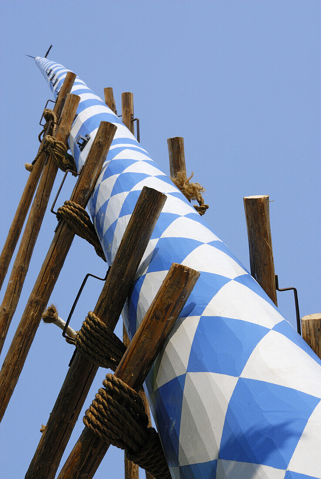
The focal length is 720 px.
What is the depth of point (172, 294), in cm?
325.6
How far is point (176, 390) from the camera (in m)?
3.237
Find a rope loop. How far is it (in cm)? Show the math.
Position in the image: (80, 224)
Edge pixels: (63, 203), (105, 261)
Span in the image = sqrt((105 - 63)^2 + (261 - 203)^2) = 72 px
Real span ≈ 46.6 cm
Depth = focal length * real span / span in the image = 720 * 46.6 / 72 = 466.0 cm
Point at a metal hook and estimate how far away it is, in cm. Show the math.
Position in the image: (77, 298)
Edge pixels: (62, 334), (109, 266)
Span in the image = sqrt((109 - 62)^2 + (334 - 266)^2) = 83 px
Real span ≈ 47.7 cm
Depth = focal length * real span / span in the image = 720 * 47.7 / 83 = 413.8 cm
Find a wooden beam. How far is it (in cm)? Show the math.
Position in the image: (260, 243)
Edge pixels: (254, 196), (276, 305)
Span in the image = sqrt((276 - 254)^2 + (305 - 196)^2) = 111 px
Real span ≈ 58.5 cm
Depth = focal length * real span / span in the image = 720 * 58.5 / 111 = 379.5 cm
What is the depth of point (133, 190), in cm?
438.2
